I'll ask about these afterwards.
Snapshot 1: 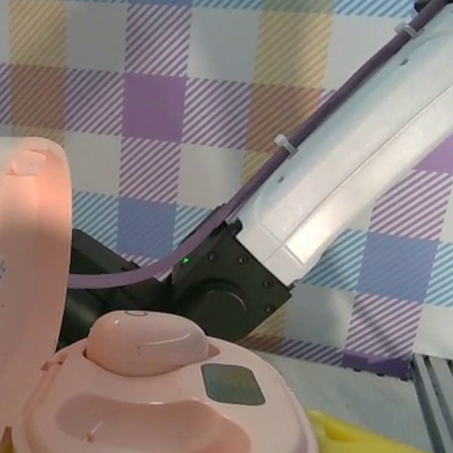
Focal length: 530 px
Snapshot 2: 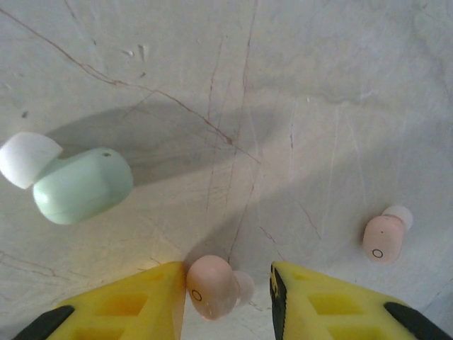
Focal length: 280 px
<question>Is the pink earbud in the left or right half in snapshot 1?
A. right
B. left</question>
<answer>B</answer>
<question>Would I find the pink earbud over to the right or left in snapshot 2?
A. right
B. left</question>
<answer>A</answer>
